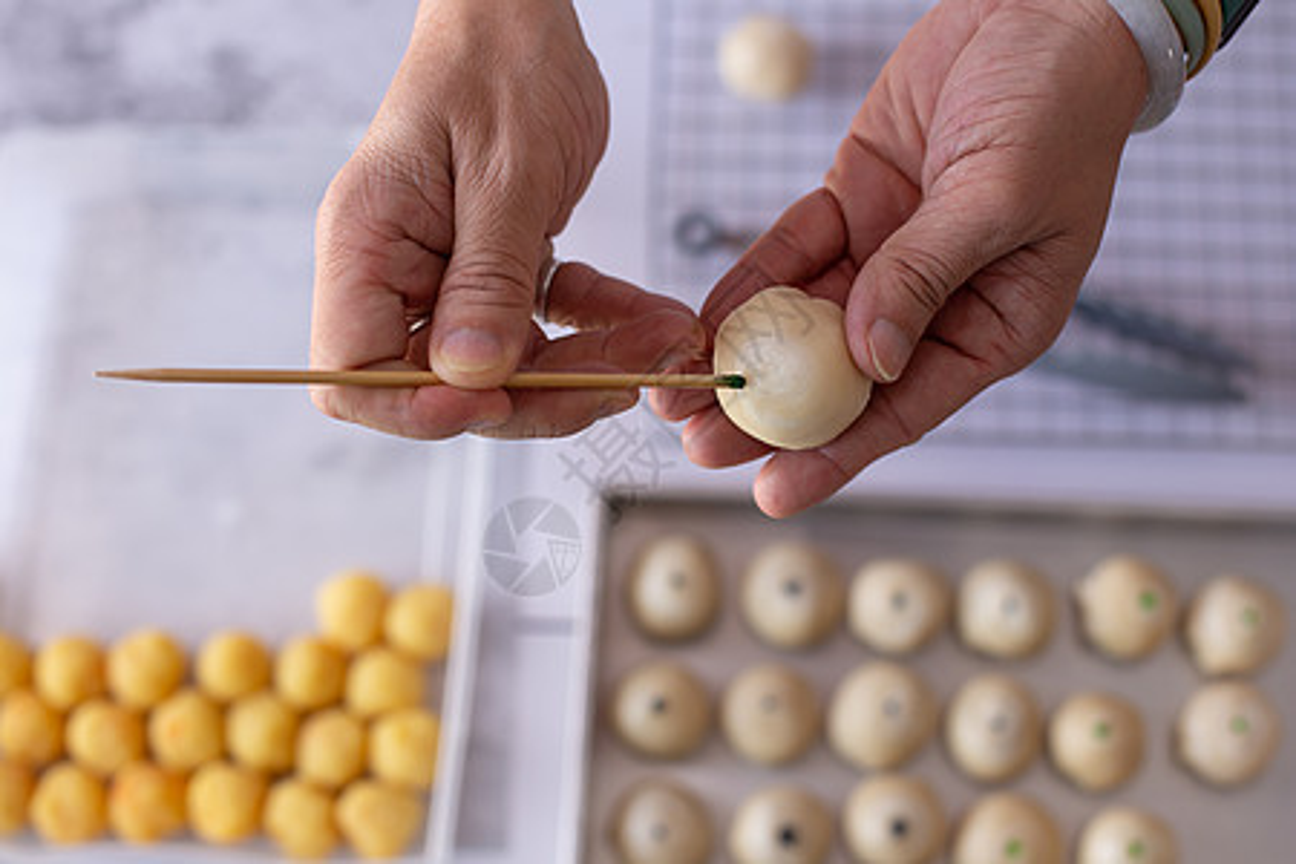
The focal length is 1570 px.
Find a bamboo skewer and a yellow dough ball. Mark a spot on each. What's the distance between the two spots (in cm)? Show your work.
Bamboo skewer: at (424, 375), depth: about 33.9 cm
Yellow dough ball: at (790, 370), depth: about 37.8 cm
Offset in the image plane: about 8.2 cm
Depth offset = 37.8 - 33.9 = 3.9 cm
Straight-line distance = sqrt(offset in the image plane^2 + depth offset^2) = sqrt(8.2^2 + 3.9^2) = 9.1 cm
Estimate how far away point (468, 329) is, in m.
0.34
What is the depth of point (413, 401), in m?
0.35
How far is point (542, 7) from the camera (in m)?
0.40
